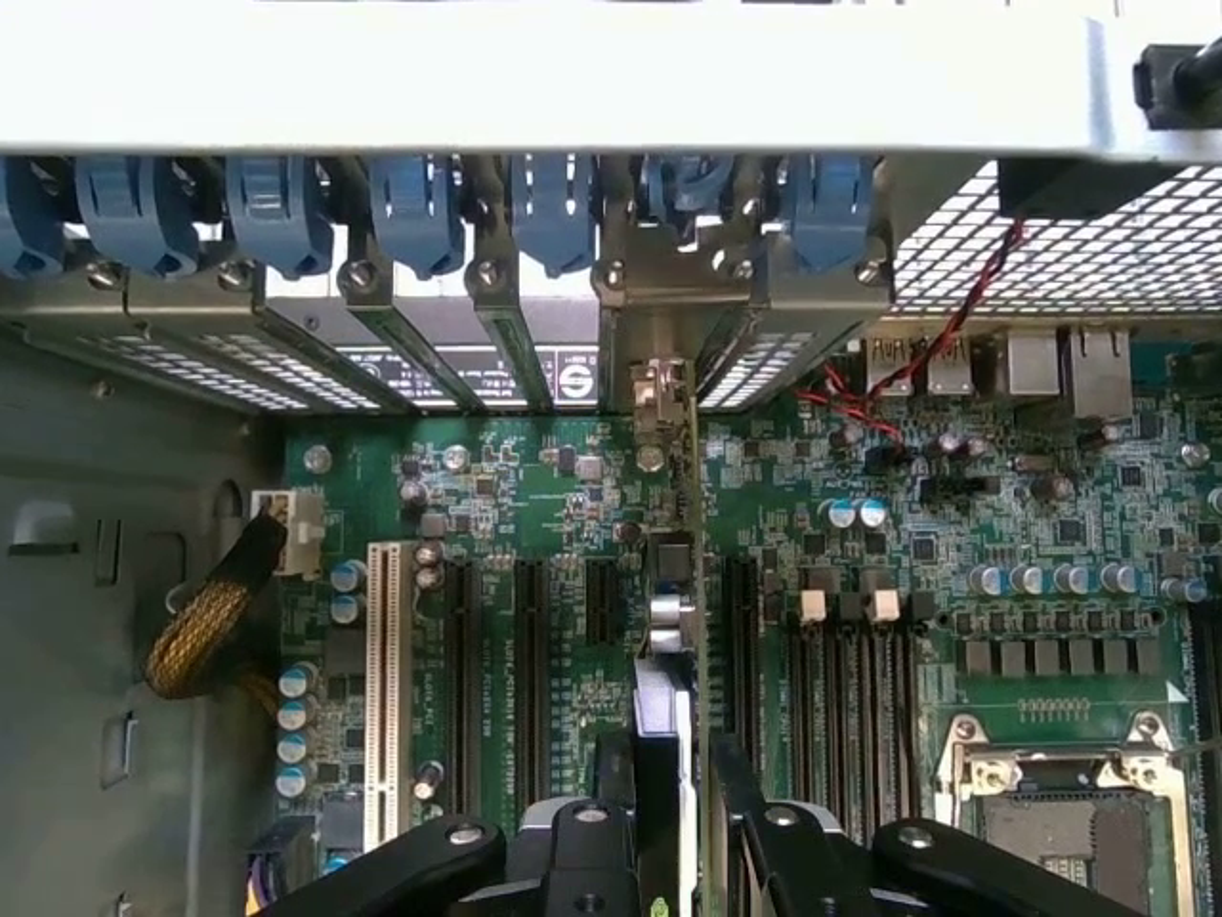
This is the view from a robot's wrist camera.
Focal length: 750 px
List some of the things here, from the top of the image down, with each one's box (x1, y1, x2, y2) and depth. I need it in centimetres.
blue plastic clip: [512, 153, 594, 277], 10.9 cm
blue plastic clip: [369, 155, 464, 281], 10.5 cm
blue plastic clip: [783, 155, 873, 273], 10.7 cm
blue plastic clip: [643, 155, 733, 225], 11.1 cm
blue plastic clip: [74, 157, 199, 279], 10.5 cm
blue plastic clip: [225, 157, 334, 279], 10.6 cm
green computer motherboard: [279, 392, 1222, 915], 22.6 cm

